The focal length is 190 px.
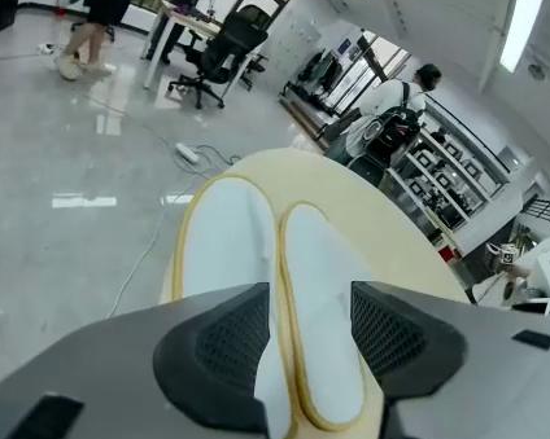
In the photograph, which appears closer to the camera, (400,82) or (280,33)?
(400,82)

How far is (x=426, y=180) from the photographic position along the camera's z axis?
2449 millimetres

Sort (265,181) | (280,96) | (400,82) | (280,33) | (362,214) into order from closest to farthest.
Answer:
(265,181) < (362,214) < (400,82) < (280,33) < (280,96)

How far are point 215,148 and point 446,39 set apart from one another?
12.387 feet

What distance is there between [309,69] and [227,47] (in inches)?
150.54

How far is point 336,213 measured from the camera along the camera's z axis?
1.385ft

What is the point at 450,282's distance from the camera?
552 millimetres

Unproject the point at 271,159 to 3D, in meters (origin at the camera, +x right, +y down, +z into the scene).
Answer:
(-0.009, -0.127, 0.409)

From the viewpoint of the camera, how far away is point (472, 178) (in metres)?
1.88

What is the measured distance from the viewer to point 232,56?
154.2cm

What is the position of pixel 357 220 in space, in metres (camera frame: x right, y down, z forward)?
(0.201, 0.007, 0.455)

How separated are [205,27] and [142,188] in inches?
61.42

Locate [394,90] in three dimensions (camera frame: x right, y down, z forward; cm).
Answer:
(84.7, -93.2, 104.9)

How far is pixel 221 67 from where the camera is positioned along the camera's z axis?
1569mm

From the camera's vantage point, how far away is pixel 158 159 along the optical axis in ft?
3.95

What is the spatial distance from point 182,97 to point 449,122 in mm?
3626

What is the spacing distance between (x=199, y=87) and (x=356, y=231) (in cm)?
224.0

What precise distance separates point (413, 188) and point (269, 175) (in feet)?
10.41

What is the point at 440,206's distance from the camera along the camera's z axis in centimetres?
244.8

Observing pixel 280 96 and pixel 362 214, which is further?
pixel 280 96

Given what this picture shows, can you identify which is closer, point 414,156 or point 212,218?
point 212,218

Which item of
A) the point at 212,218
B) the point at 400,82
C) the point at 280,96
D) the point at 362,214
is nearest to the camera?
the point at 212,218

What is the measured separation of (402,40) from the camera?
2.40 metres
